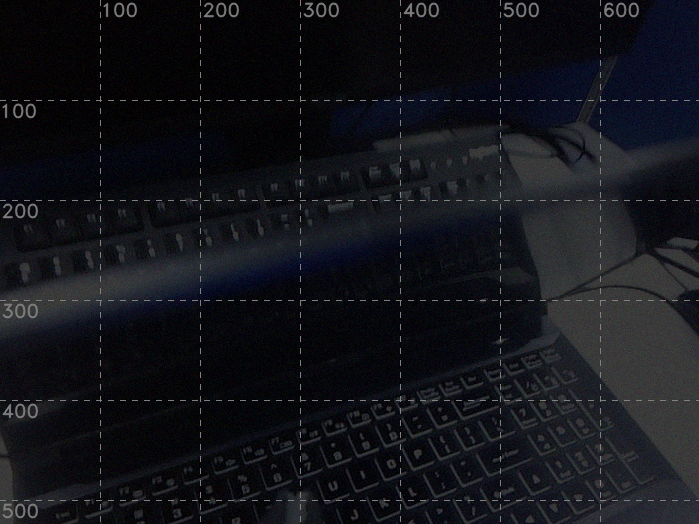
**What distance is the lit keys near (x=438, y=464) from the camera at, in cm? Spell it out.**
thirty-three centimetres

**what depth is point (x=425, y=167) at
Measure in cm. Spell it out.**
forty-eight centimetres

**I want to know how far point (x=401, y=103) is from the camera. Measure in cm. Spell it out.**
sixty-two centimetres

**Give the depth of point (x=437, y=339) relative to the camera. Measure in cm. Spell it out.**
forty centimetres

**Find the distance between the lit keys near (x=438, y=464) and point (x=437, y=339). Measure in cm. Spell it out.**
nine centimetres

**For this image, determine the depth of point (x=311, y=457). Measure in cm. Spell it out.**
thirty-three centimetres

